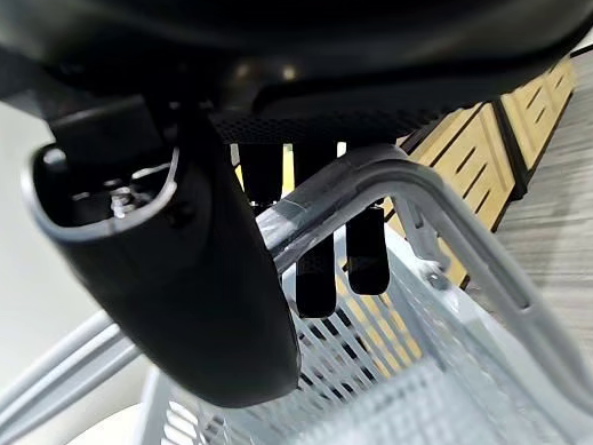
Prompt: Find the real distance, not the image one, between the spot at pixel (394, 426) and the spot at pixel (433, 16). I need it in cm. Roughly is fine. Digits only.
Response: 37

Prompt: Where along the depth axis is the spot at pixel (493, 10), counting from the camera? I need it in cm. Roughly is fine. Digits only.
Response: 5

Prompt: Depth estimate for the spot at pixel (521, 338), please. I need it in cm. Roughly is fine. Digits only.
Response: 11

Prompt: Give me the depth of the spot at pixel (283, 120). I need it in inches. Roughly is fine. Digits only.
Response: 3

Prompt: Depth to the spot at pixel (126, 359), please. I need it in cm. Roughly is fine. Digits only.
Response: 11

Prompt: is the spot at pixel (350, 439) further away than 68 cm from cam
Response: nope

